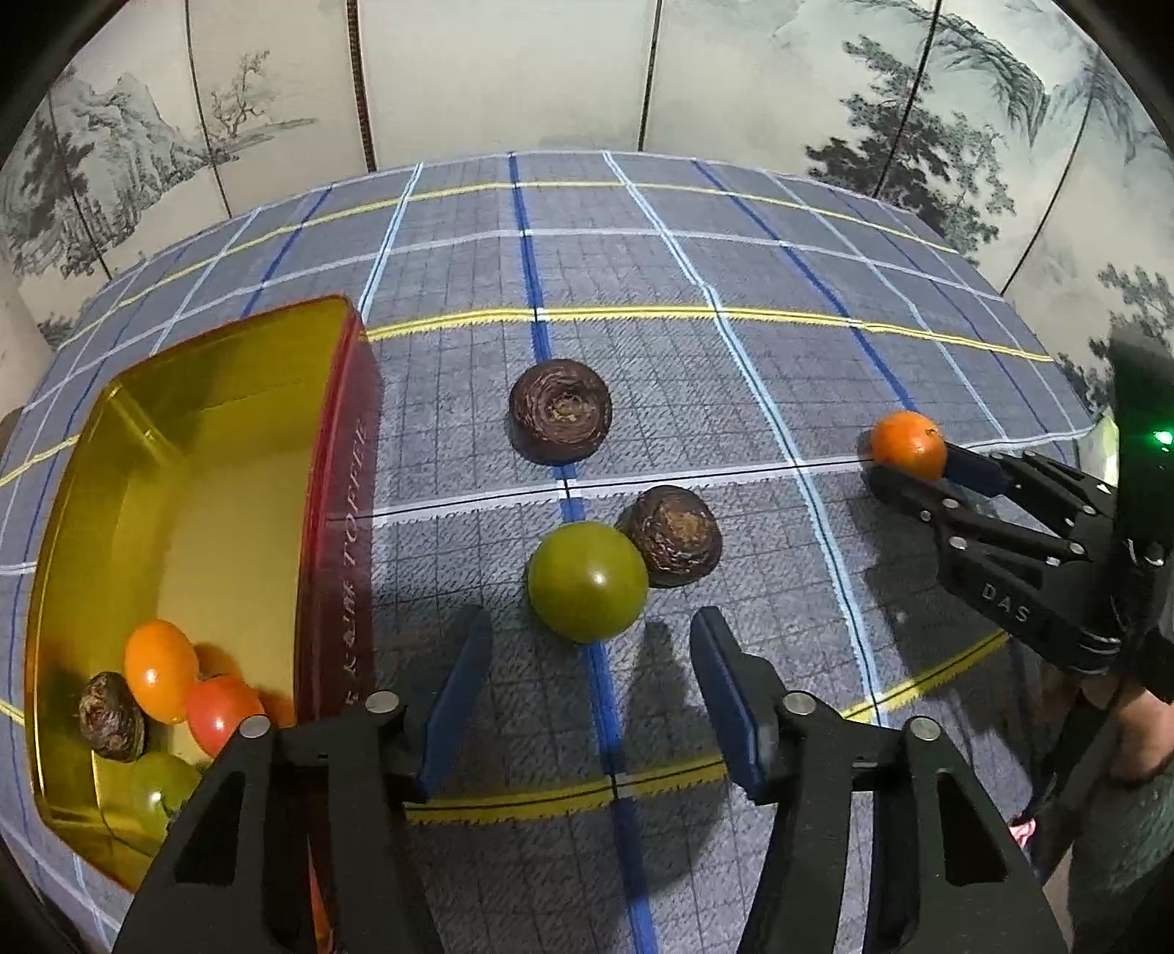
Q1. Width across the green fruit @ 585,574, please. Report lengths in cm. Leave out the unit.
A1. 3.4

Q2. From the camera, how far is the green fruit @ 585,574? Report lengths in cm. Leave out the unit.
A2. 12.2

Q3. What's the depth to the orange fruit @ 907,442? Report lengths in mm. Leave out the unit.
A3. 167

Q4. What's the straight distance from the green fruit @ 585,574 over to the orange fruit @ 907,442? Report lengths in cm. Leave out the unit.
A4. 16.0

